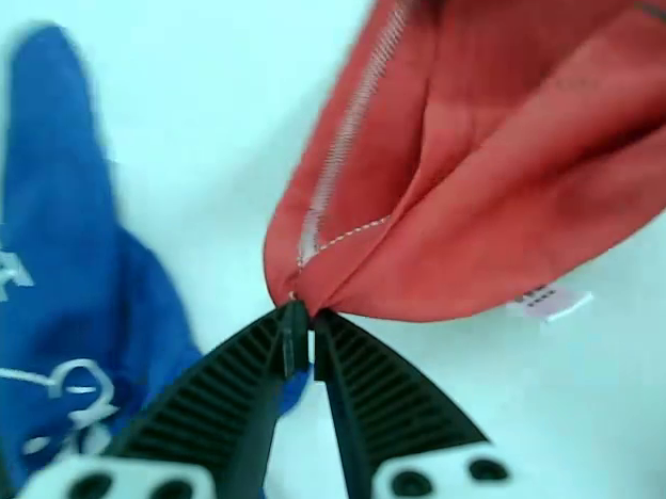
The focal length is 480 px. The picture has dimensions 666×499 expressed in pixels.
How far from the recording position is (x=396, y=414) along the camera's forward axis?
90 mm

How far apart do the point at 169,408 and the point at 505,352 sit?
0.195 metres

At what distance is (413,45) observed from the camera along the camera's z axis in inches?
8.30

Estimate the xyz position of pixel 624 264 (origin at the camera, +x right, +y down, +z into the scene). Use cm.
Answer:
(13.9, 0.7, 23.0)

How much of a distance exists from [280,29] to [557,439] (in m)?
0.249

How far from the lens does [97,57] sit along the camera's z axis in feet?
0.830

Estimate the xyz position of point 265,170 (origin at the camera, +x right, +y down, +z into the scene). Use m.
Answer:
(-0.035, -0.041, 0.248)

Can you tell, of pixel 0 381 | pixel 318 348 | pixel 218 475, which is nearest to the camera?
pixel 218 475

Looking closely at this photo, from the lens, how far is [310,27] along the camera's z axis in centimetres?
23.5

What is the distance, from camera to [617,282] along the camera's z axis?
23.2 centimetres

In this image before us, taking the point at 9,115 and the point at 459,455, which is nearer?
the point at 459,455

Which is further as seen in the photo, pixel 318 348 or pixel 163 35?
pixel 163 35

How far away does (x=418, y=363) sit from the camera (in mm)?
252

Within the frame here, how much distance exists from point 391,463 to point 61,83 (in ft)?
0.816

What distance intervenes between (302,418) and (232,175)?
137mm

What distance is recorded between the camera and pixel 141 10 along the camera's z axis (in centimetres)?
24.6

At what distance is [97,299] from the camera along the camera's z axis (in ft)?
0.808

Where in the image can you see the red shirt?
(496, 174)

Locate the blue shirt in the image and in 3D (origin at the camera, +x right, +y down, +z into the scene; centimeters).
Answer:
(69,311), at (-13.2, 3.1, 24.3)
